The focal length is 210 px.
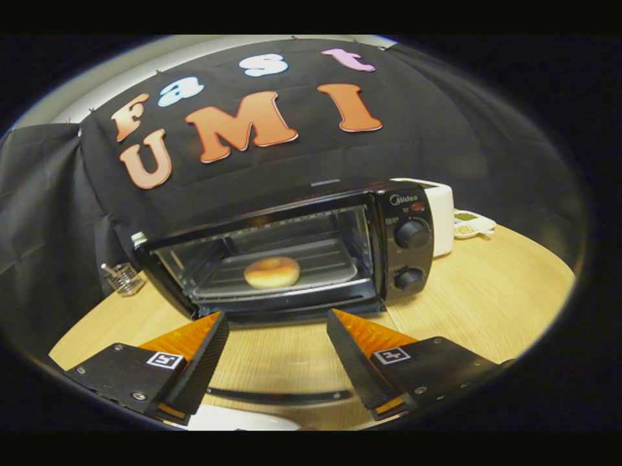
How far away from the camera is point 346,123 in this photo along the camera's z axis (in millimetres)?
715

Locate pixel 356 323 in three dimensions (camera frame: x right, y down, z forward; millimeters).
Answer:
(31, 65, 122)

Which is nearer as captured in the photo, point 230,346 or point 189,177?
point 230,346

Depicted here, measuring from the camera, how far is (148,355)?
56 mm

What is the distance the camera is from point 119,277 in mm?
466

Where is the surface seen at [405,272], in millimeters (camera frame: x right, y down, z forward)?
(113, 51, 227)

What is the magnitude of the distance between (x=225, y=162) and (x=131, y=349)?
2.778 ft

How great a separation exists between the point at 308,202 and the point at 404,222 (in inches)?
3.99

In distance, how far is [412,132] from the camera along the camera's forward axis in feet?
2.387

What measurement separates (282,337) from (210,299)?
0.120 metres

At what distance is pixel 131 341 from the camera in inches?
10.01

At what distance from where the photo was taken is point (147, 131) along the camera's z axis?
2.140ft

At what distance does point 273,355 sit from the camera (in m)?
0.224

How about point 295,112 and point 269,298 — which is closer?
point 269,298

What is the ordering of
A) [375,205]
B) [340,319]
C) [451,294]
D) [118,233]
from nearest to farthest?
[340,319] < [375,205] < [451,294] < [118,233]

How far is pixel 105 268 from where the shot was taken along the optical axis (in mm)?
365

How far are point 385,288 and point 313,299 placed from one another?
0.090 m
